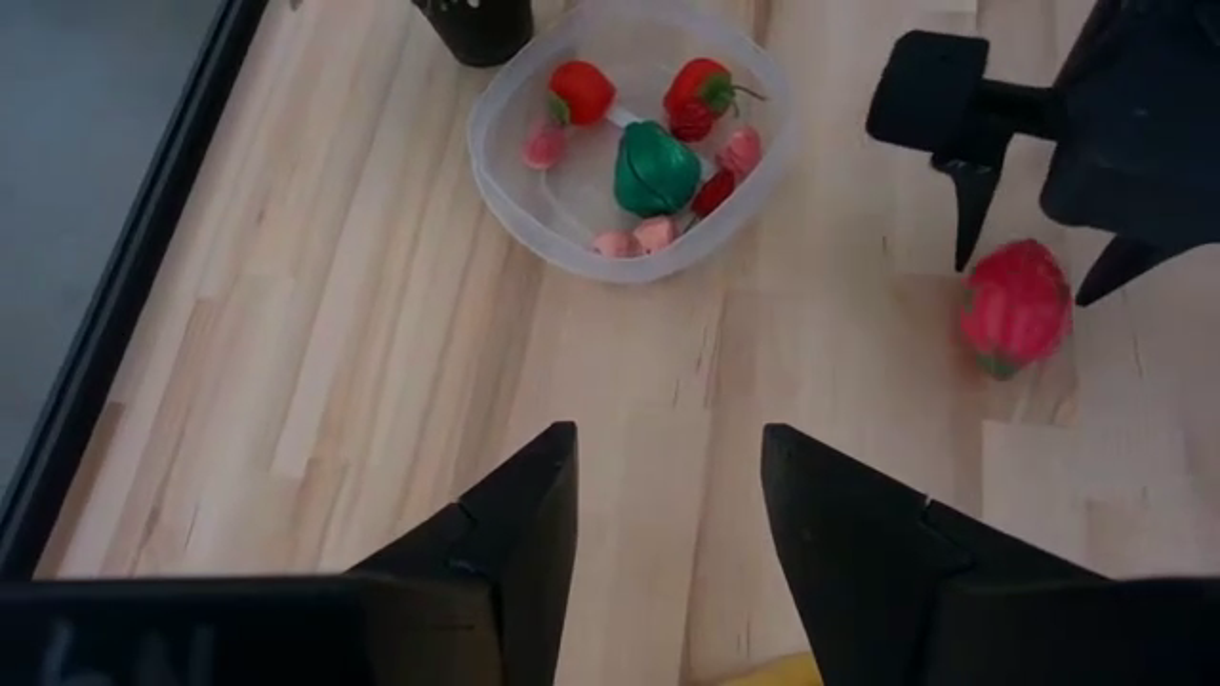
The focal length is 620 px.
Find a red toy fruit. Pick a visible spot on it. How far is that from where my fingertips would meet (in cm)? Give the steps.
Where the fingertips would meet: pixel (671, 456), depth ~ 11.0 cm
Red toy fruit: pixel (1018, 305), depth ~ 28.9 cm
Ahead = object depth - fingertip depth = 28.9 - 11.0 = 17.9 cm
Right of the fingertips ~ 18.1 cm
Down from the fingertips ~ -3.9 cm
Total distance = sqrt(ahead**2 + right**2 + down**2) = sqrt(17.9**2 + 18.1**2 + (-3.9)**2) = 25.8 cm
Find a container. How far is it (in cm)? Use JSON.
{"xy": [637, 37], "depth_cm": 41.1}
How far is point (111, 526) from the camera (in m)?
0.368
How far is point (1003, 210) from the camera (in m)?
0.355
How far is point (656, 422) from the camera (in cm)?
34.4
